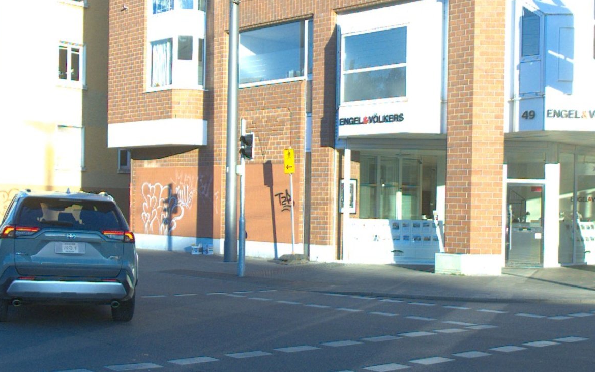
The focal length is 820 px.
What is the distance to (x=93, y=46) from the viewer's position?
1410 inches

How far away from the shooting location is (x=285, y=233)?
2330 cm

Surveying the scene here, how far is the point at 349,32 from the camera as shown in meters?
21.3

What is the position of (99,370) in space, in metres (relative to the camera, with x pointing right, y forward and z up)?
(-1.80, 7.41, -1.60)

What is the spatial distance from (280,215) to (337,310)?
10.9 meters

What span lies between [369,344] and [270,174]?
579 inches

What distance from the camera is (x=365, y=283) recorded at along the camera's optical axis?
17172 mm

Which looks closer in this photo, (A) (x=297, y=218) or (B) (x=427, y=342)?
(B) (x=427, y=342)

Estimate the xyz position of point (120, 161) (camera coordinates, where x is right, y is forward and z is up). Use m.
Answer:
(-7.93, 36.66, 1.04)

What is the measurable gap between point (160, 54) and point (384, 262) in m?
10.2

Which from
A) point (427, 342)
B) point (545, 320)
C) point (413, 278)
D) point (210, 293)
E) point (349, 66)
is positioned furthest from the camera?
point (349, 66)

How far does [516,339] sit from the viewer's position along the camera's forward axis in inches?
391

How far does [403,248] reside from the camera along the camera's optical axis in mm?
22140

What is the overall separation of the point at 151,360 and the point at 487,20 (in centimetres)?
1382

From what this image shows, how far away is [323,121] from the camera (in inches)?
883

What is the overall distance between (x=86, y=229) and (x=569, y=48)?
42.5ft

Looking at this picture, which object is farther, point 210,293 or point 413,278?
point 413,278

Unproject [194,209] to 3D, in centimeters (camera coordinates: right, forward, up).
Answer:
(-330, 2617, -73)

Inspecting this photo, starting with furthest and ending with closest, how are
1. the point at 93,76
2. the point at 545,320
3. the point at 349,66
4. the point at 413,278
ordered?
the point at 93,76, the point at 349,66, the point at 413,278, the point at 545,320

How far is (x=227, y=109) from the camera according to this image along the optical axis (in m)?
25.4

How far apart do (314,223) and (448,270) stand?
184 inches

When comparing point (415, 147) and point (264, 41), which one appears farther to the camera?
point (264, 41)

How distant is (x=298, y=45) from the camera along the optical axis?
27308mm
